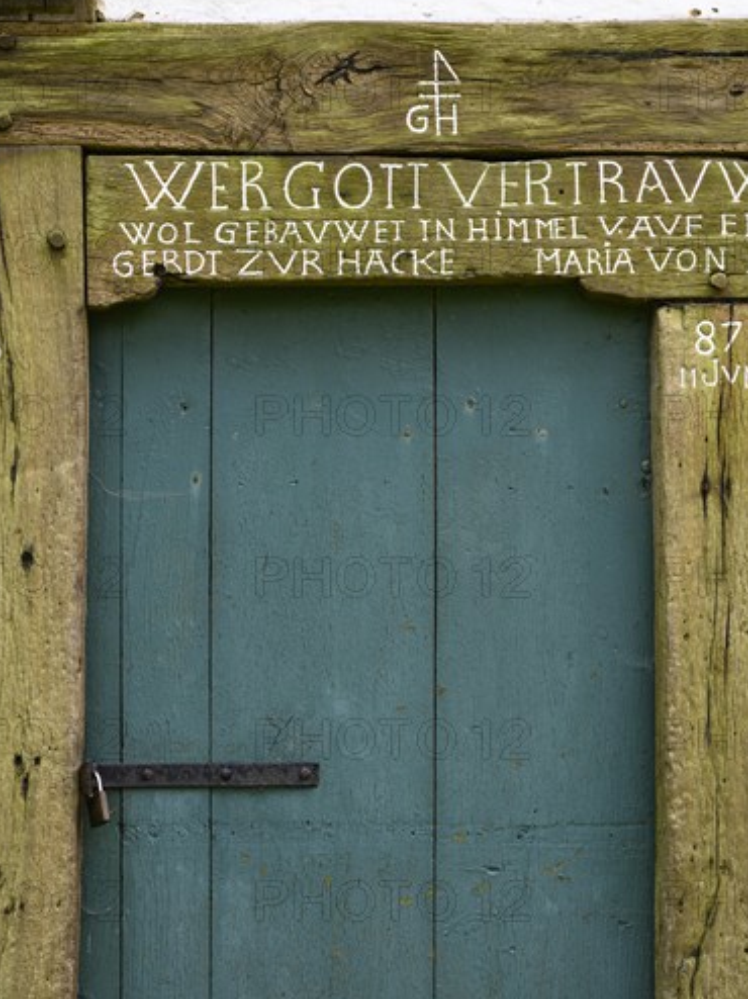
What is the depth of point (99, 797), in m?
3.221
